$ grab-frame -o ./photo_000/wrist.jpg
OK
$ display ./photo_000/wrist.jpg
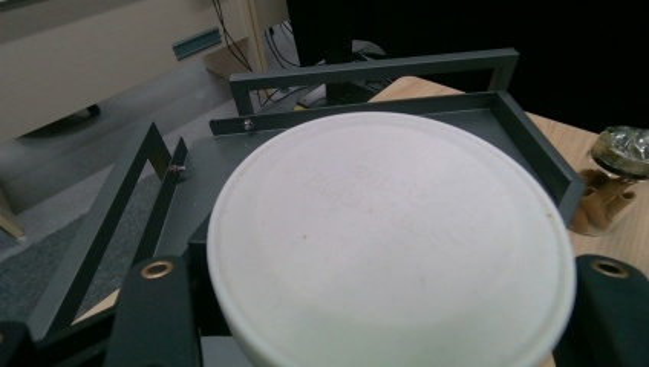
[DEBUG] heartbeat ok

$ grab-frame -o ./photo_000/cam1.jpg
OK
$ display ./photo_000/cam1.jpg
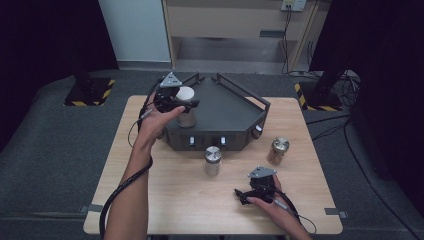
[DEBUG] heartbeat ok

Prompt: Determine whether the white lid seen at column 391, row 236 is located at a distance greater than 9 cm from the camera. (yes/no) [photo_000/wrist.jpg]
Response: No

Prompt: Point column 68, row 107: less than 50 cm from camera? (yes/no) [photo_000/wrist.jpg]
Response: No

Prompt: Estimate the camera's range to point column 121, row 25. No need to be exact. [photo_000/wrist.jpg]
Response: 110 cm

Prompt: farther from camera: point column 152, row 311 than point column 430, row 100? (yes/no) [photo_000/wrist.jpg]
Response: No

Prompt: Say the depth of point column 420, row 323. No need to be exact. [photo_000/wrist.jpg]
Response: 6 cm

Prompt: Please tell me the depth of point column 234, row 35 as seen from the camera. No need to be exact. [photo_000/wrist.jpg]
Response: 144 cm

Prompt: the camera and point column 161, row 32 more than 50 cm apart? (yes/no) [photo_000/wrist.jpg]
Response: Yes

